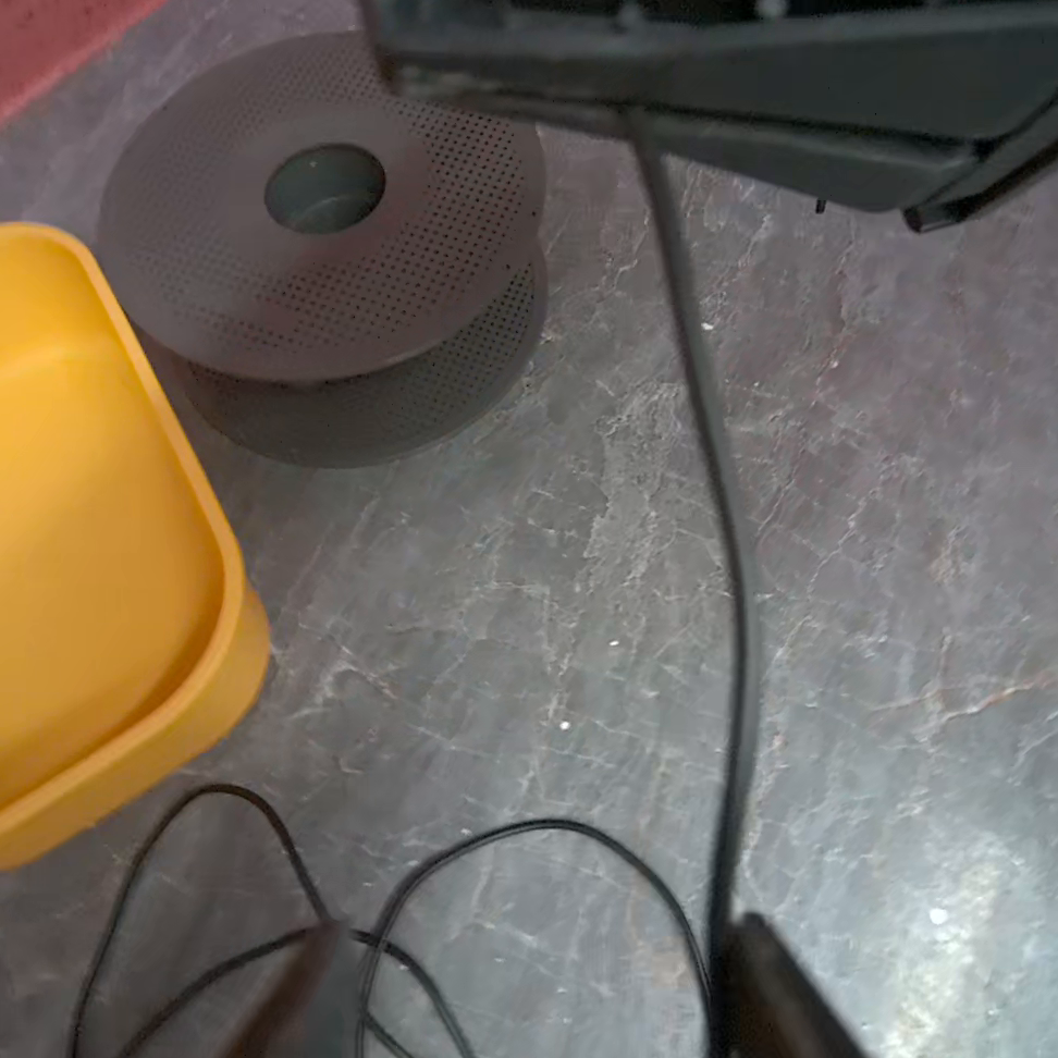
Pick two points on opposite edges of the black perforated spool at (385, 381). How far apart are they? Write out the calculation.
Physical size ≈ 16.3 cm
Endpoints: (221, 432), (539, 335)
Size in pixels = √((539 - 221)² + (432 - 335)²) = 332 px
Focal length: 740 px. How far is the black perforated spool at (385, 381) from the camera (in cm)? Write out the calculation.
Distance = focal length × physical size / size in pixels = 740 × 16.3 / 332 = 36.3 cm
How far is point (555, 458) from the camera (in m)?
0.35
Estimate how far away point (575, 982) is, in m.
0.26
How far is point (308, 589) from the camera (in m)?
0.32
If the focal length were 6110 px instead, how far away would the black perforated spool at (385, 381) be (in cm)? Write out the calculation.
Distance = focal length × physical size / size in pixels = 6110 × 16.3 / 332 = 300.0 cm
